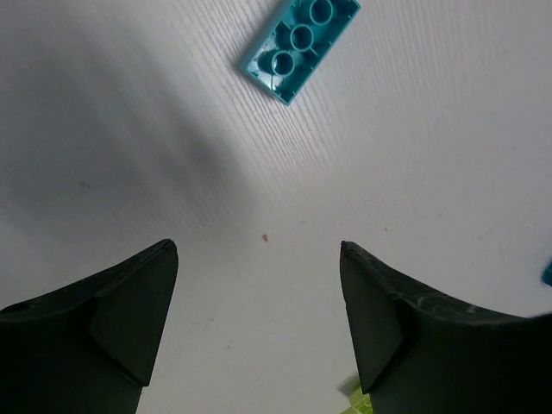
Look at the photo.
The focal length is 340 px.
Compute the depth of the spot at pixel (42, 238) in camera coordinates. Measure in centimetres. approx. 20.3 centimetres
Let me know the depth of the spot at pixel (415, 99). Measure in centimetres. approx. 23.2 centimetres
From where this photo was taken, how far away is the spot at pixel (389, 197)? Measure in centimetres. approx. 26.2 centimetres
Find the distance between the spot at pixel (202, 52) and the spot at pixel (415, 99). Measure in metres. approx. 0.146 metres
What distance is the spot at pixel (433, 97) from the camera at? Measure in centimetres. approx. 23.6 centimetres
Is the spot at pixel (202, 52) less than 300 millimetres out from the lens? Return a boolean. true
